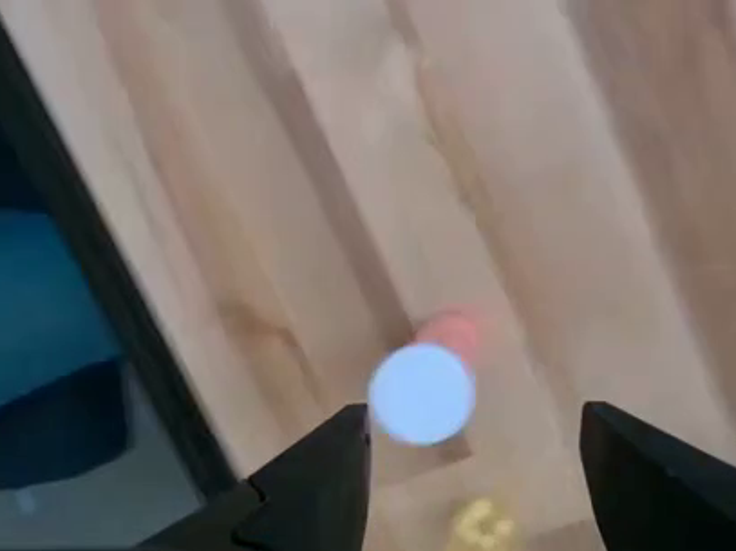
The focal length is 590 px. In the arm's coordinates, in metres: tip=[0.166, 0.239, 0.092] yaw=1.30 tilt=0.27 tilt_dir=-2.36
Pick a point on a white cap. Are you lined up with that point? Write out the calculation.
White cap: at (424, 380)
Spot straight below the gripper: (527, 317)
Gap right in the image ≈ -0.021 m
Gap up in the image ≈ -0.005 m
Image right, in the arm's axes = (cos(yaw), sin(yaw)) = (cos(1.30), sin(1.30)) = (0.267, 0.964)
Image up, in the arm's axes = (-sin(yaw), cos(yaw)) = (-0.964, 0.267)
Move = gap right × image right + gap up × image up = -0.021 × (0.267, 0.964) + (-0.005) × (-0.964, 0.267) = (-0.001, -0.022) m
Target = tip + move = (0.166, 0.239) + (-0.001, -0.022) = (0.165, 0.217) m
Length of the move = √((-0.001)² + (-0.022)²) = 0.022 m
Lined up (within 0.02 m)? 0.022 ≥ 0.02, so no
